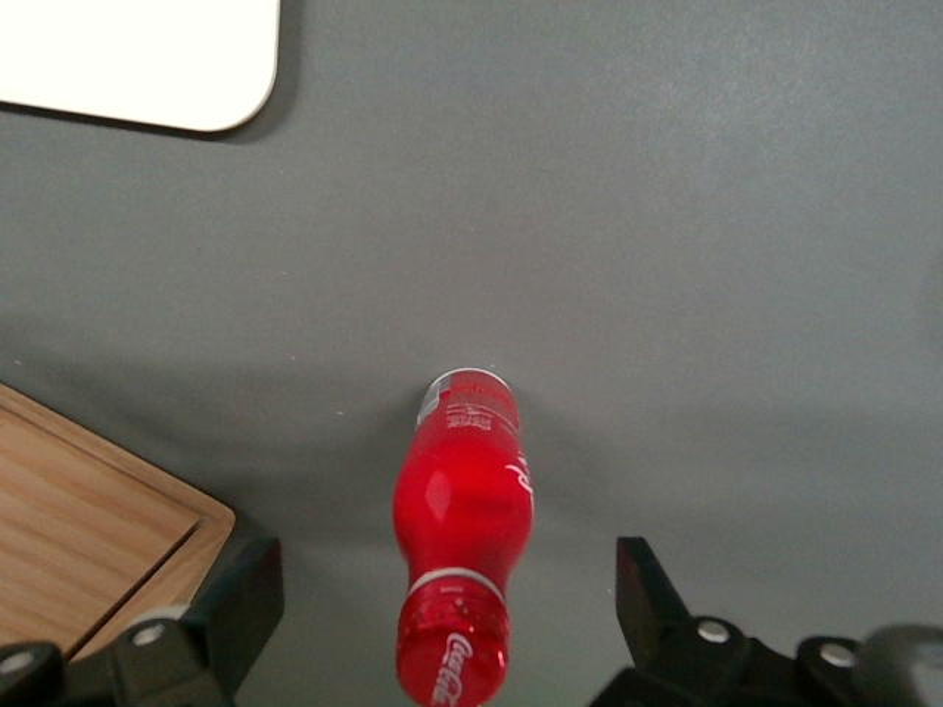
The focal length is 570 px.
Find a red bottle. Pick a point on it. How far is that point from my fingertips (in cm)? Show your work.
Where the fingertips would meet: pixel (443, 549), depth ≈ 15.5 cm
Red bottle: pixel (463, 501), depth ≈ 18.2 cm
Forward = object depth − fingertip depth = 18.2 − 15.5 = 2.7 cm
Right of the fingertips ≈ 0.5 cm
Down from the fingertips ≈ -0.6 cm
Straight-line distance = √(forward² + right² + down²) = √(2.7² + 0.5² + (-0.6)²) = 2.8 cm
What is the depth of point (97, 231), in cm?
28.7
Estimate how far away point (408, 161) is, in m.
0.282
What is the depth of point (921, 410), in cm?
31.7
